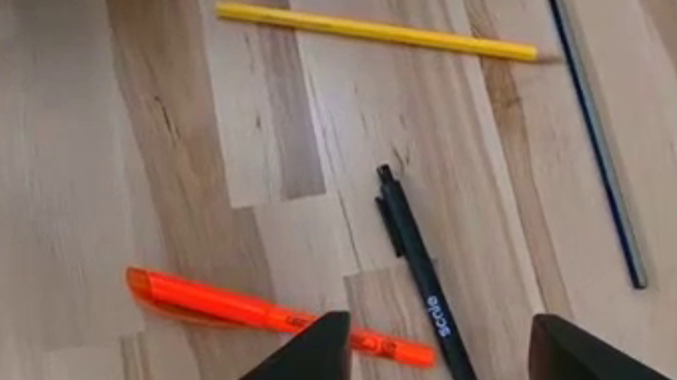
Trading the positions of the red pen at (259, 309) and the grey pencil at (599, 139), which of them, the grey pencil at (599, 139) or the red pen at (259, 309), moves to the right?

The red pen

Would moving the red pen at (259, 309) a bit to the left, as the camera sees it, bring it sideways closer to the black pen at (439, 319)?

No

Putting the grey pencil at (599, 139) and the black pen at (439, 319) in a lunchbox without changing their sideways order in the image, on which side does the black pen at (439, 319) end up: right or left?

Left

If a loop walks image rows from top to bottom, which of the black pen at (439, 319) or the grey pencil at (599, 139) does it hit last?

The black pen

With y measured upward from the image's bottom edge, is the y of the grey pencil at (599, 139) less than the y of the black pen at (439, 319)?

No

